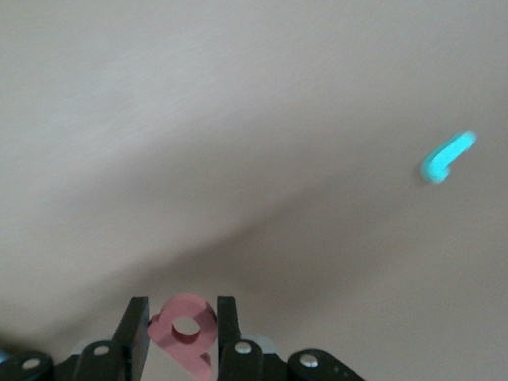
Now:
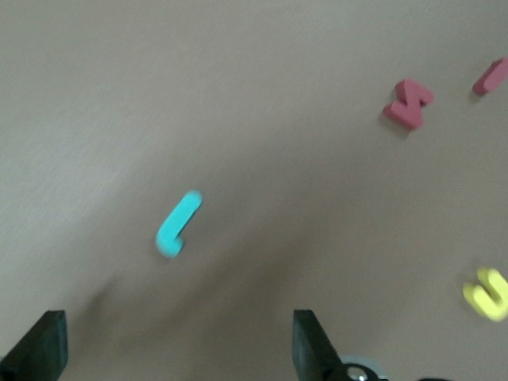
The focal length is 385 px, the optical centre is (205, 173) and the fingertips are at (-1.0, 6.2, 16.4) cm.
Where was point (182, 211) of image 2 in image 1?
[458, 146]
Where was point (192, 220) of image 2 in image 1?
[462, 155]
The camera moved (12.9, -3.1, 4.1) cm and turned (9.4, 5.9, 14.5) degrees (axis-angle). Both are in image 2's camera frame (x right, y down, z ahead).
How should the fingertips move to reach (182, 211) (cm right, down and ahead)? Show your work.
Match in image 1: (458, 146)
Lens distortion: small
With the camera's turn undone = (458, 146) rotated by (-9.4, -5.9, -14.5) degrees = (397, 155)
Shift in x = 397 - 182 = 215 px
Pixels from centre = 397 - 205 = 192 px
Depth = (focal length * move right - pixels from centre * move ahead) / shift = (385 * 12.9 - 192 * 4.1) / 215 = (4966.5 - 787.2) / 215 = 4179.3 / 215 = 19.4 cm
Right of the camera = (x - centre x) * depth / focal length = (182 - 205) * 19.4 / 385 = -1.2 cm
Down from the camera = (y - centre y) * depth / focal length = (211 - 173) * 19.4 / 385 = 1.9 cm
Offset = (right, down, depth) - fingertips = (-1.2, 1.9, 19.4) - (-1.0, 6.2, 16.4) = (-0.2, -4.3, 3.0) cm
Is that point where the fingertips would close? no
